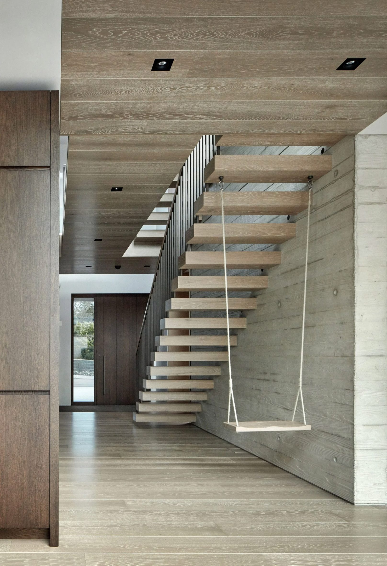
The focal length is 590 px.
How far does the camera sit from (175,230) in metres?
7.42

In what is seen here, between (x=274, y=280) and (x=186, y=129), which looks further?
(x=274, y=280)

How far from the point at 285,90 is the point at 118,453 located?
157 inches

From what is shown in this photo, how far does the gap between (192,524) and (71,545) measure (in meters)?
0.71

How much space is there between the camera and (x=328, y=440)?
4.10 meters

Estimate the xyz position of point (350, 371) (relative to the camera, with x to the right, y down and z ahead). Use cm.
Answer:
(102, 57, 380)

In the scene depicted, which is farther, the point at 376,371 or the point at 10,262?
the point at 376,371

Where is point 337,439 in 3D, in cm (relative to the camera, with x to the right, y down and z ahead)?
(97, 105, 397)

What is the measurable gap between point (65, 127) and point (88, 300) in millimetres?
8384

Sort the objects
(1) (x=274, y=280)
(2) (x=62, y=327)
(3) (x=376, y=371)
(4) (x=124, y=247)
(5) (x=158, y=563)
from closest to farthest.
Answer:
(5) (x=158, y=563), (3) (x=376, y=371), (1) (x=274, y=280), (4) (x=124, y=247), (2) (x=62, y=327)

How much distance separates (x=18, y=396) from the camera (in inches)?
121

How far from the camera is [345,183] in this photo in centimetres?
402

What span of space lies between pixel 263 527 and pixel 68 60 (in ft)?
8.75

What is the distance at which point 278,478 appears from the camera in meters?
4.62

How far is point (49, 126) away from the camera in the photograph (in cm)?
315

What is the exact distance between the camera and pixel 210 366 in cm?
719

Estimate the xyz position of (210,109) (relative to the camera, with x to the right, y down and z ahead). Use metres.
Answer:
(0.10, -1.03, 3.48)

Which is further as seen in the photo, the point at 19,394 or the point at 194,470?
the point at 194,470

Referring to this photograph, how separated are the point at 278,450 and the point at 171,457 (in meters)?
1.10

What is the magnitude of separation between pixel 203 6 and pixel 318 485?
3323 mm

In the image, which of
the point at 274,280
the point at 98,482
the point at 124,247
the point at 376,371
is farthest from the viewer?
the point at 124,247

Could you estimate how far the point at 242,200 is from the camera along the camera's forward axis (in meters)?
4.70

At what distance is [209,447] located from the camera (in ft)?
20.5
